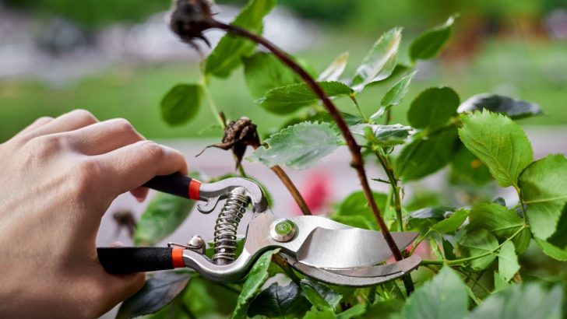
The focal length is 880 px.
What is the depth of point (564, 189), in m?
0.379
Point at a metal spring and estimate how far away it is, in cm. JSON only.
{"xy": [229, 226], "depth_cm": 42.8}
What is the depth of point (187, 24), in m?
0.336
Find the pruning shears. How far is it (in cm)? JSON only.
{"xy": [261, 236], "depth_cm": 43.0}
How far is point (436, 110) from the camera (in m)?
0.469
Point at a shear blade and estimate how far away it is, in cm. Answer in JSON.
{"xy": [359, 272], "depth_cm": 39.9}
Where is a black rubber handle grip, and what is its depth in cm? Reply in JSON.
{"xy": [135, 259], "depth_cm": 43.2}
